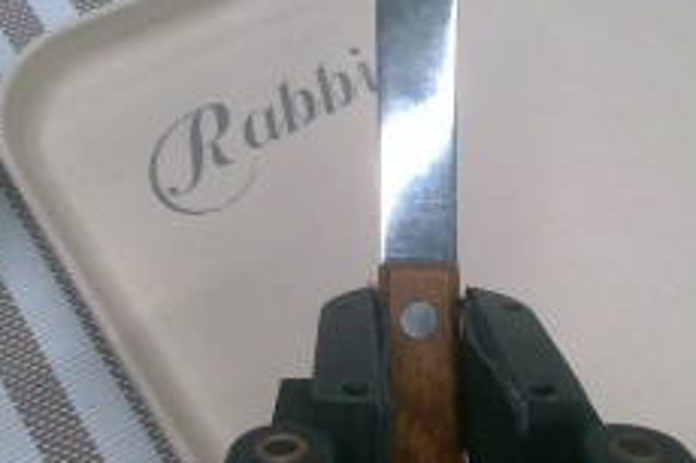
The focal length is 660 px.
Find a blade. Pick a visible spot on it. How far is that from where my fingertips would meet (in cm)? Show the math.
Where the fingertips would meet: at (414, 346), depth ~ 11.2 cm
Blade: at (413, 231), depth ~ 9.9 cm
Ahead = object depth - fingertip depth = 9.9 - 11.2 = -1.3 cm
Right of the fingertips ~ -0.1 cm
Down from the fingertips ~ -1.8 cm
Straight-line distance = sqrt(ahead**2 + right**2 + down**2) = sqrt((-1.3)**2 + (-0.1)**2 + (-1.8)**2) = 2.2 cm
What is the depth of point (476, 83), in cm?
20.6
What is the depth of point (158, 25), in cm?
19.5
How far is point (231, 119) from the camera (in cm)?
18.9
